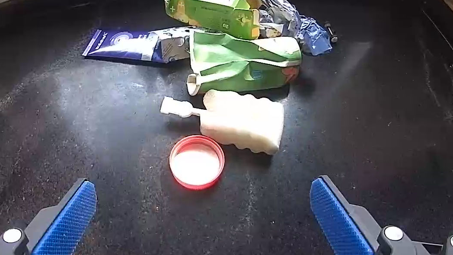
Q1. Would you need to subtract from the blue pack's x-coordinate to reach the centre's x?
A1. No

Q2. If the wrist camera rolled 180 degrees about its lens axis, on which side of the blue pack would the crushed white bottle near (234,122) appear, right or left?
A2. Left

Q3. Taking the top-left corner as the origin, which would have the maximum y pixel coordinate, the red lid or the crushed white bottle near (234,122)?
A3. The red lid

